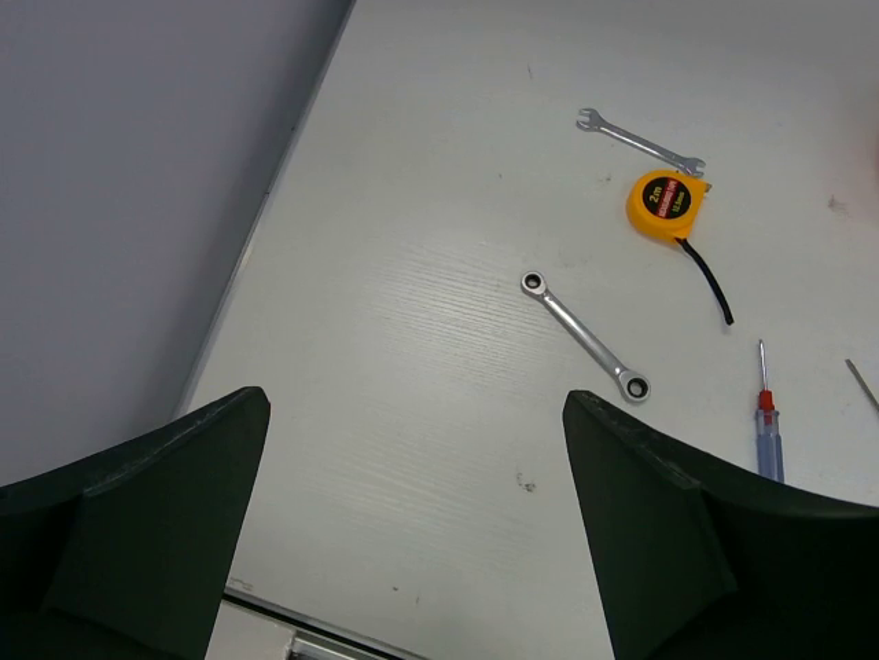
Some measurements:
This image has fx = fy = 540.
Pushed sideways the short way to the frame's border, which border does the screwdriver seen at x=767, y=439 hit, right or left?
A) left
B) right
B
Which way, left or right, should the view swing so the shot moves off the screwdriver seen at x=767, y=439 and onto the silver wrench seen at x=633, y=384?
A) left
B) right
A
